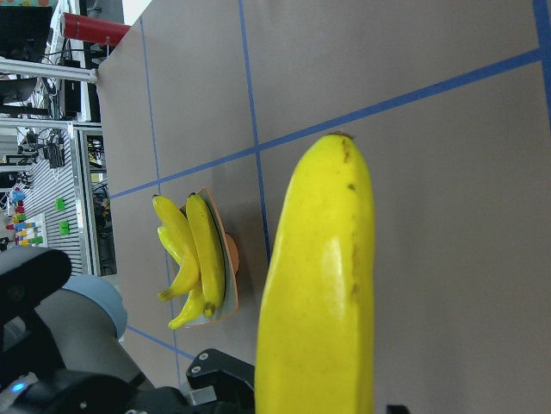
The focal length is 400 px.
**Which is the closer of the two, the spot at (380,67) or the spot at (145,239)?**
spot at (380,67)

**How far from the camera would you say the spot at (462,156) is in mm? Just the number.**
377

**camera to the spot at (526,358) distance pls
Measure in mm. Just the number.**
346

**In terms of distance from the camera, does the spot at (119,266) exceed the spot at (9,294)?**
Yes

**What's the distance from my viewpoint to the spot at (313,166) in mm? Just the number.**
149

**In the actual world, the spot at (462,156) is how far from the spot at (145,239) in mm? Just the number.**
862

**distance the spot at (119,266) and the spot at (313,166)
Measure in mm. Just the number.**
1221

